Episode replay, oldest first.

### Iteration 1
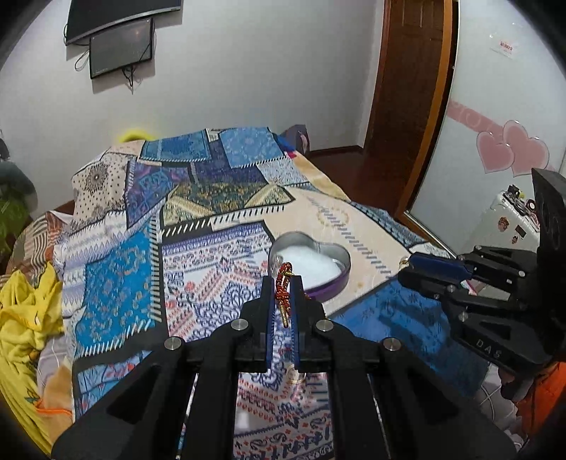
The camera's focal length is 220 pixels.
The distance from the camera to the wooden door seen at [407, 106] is 144.7 cm.
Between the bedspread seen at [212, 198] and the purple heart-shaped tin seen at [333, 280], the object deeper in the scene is the bedspread.

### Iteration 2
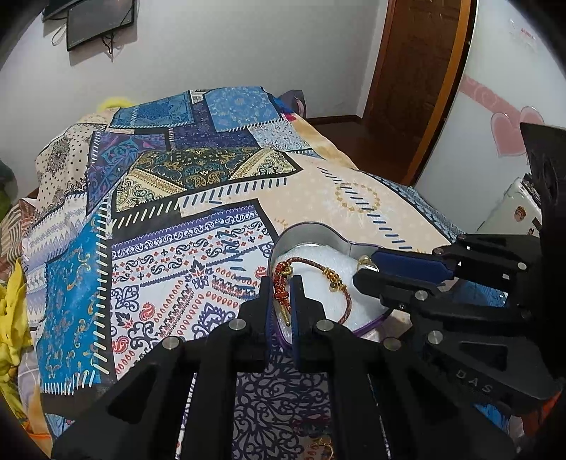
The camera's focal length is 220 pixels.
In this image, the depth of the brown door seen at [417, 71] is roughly 112.9 cm.
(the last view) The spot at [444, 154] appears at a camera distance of 86.1 cm.
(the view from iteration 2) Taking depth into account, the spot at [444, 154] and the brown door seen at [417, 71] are 92.4 cm apart.
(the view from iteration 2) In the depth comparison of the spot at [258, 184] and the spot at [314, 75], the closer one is the spot at [258, 184].
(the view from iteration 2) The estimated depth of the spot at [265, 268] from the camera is 18.6 cm.
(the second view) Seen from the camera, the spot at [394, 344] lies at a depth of 6.3 cm.
